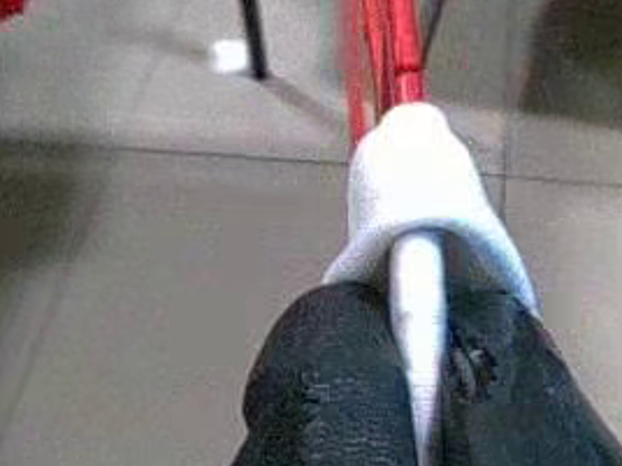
(1) What's the range from the camera to the surface at 418,114 (meters)? Reply in plain English.
Solution: The surface at 418,114 sits about 0.100 metres away.
(2) how far the surface at 467,263 from the surface at 418,114
Give it in meters. Reply in plain English.
Solution: Around 0.021 metres.
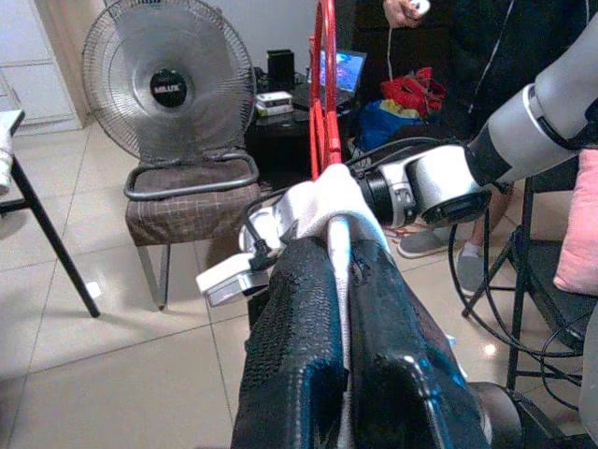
(3) What's the range from the camera to the surface at 401,160 (meters)? Reply in plain English.
Solution: The surface at 401,160 sits about 0.355 metres away.
(4) how far the surface at 61,330 from the surface at 346,259
Give it in meters. Reply in plain English.
Solution: Around 1.470 metres.
